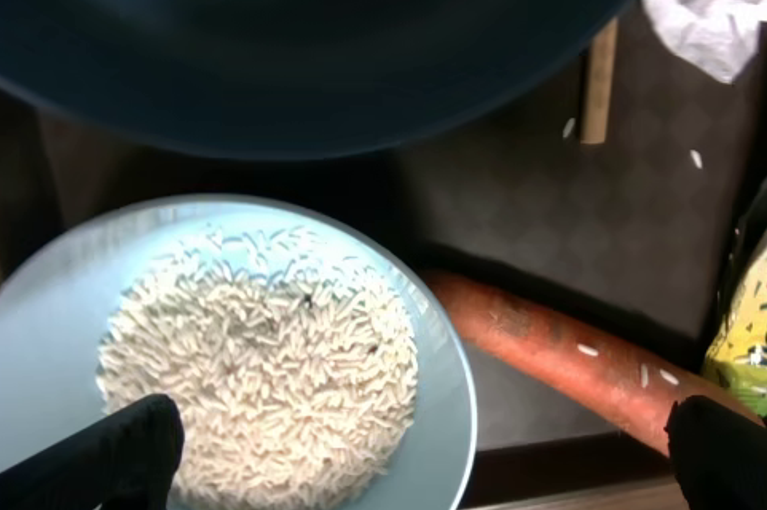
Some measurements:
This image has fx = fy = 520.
(1) Sliding the camera sideways to centre the orange carrot, which way should it move, left or right?
1) right 2) left
Solution: 1
(2) Would the centre of the photo get closer to the orange carrot if the orange carrot were nudged slightly rightward?
1) no 2) yes
Solution: 1
